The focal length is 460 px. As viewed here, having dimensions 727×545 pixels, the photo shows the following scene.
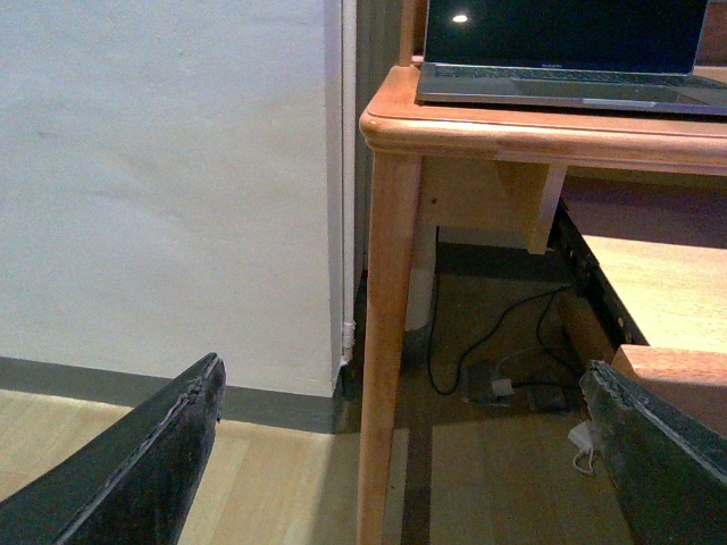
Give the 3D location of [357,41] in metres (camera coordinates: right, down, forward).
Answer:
(-0.009, -0.360, 0.683)

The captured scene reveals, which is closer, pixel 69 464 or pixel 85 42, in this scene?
pixel 69 464

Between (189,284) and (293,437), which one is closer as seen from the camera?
(189,284)

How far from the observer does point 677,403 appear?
205 millimetres

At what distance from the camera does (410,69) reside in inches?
22.01

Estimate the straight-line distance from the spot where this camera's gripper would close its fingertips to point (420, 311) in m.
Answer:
0.982

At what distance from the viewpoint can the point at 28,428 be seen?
986 millimetres

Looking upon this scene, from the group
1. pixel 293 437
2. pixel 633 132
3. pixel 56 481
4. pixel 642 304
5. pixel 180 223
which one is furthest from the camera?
pixel 293 437

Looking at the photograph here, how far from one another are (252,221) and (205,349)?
1.029ft

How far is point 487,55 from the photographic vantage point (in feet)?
1.763

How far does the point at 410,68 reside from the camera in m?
0.569

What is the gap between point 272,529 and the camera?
2.702ft

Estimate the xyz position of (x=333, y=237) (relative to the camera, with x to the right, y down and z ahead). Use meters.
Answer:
(-0.050, -0.069, 0.769)

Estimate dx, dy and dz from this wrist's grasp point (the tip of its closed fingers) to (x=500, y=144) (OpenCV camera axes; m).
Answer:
(0.088, -0.116, 0.218)

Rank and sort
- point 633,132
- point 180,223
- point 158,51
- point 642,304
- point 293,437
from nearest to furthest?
point 642,304 → point 633,132 → point 158,51 → point 180,223 → point 293,437

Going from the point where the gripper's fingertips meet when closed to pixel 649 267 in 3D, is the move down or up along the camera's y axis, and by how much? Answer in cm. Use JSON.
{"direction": "up", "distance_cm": 2.9}

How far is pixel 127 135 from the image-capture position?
0.690 meters

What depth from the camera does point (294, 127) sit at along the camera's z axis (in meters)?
0.664

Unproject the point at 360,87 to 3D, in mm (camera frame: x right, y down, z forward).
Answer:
(-4, -315, 745)

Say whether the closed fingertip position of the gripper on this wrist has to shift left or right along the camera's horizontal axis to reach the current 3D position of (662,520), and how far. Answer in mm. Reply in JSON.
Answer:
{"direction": "right", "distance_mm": 43}

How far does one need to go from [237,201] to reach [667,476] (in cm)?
71.9

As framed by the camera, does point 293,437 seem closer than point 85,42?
No

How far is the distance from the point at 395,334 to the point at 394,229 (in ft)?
0.378

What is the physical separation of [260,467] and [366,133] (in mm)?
801

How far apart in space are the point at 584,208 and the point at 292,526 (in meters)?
0.748

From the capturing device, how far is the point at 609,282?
29.3 cm

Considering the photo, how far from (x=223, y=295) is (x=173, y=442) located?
788mm
